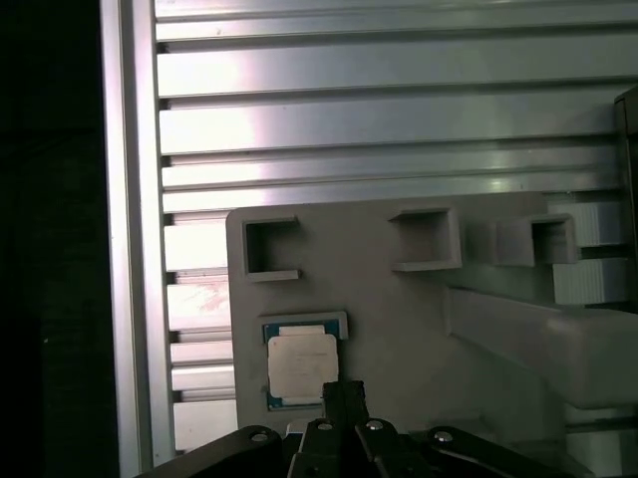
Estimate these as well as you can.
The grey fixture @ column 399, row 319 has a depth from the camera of 0.262m.
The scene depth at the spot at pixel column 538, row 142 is 0.275m.
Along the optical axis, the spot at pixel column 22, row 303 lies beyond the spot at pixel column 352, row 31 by 0.803m.
